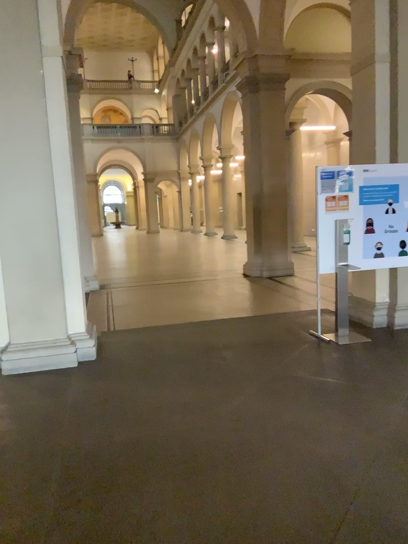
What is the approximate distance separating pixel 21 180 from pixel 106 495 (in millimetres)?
3127

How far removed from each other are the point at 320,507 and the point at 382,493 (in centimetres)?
36

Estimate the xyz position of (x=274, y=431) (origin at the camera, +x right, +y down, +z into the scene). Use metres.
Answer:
(0.48, 1.12, 3.06)

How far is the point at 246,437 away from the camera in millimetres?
2992

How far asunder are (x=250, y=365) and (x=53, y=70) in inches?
135

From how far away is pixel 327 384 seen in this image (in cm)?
378

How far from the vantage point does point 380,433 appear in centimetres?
295

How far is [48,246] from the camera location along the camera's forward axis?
14.9 feet

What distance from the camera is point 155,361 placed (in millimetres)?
4602

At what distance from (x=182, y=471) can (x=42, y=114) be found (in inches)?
139

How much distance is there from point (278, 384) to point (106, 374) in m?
1.62

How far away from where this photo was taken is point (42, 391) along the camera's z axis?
394cm

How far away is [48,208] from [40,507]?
2.90 meters

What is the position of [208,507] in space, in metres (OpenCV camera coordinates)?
(0.03, 1.24, 2.32)

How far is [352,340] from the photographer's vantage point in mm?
4863

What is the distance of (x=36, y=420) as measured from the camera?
338cm

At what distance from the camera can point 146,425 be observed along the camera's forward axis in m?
3.23

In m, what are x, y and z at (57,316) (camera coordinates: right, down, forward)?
(-1.50, 0.52, 4.66)
